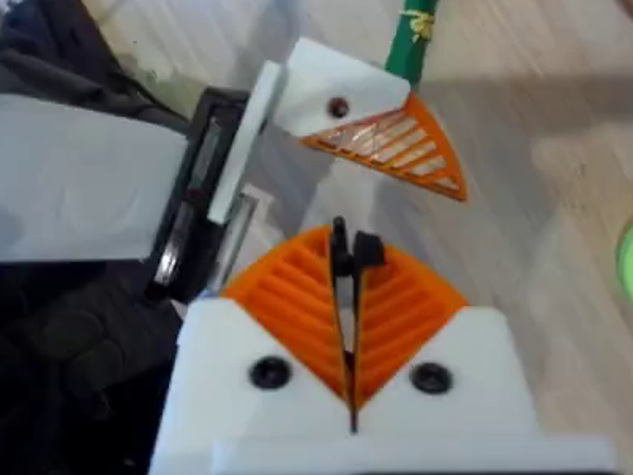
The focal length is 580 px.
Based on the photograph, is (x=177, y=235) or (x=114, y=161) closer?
(x=114, y=161)

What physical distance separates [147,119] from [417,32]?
19.7 centimetres

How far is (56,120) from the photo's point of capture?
20.3 centimetres

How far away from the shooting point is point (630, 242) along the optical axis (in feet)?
1.257

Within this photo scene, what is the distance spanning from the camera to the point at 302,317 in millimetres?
165

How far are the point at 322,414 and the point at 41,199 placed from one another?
137mm

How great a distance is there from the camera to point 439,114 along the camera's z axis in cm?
40.7

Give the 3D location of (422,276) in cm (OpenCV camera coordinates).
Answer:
(3.2, 1.2, 17.4)

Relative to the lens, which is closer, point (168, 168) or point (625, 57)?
point (168, 168)

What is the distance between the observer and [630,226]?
15.60 inches

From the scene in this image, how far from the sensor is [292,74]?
9.61 inches

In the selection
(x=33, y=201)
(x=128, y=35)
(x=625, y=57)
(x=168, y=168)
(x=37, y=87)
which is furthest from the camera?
(x=128, y=35)

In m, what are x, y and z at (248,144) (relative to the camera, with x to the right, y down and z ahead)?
(-0.028, -0.039, 0.239)

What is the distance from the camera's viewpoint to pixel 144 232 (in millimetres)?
246

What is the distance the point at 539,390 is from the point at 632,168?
0.180 meters

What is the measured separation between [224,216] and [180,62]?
0.772ft

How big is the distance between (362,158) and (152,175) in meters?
0.090

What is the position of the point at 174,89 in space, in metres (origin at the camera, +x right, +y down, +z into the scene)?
(-0.109, -0.114, 0.446)

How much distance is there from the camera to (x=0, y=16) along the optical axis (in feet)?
0.552

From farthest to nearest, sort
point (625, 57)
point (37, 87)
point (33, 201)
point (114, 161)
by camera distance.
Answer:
1. point (625, 57)
2. point (37, 87)
3. point (114, 161)
4. point (33, 201)

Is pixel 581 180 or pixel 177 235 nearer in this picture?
pixel 177 235

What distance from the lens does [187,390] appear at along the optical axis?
0.136 m

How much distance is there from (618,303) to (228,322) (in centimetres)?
35.2
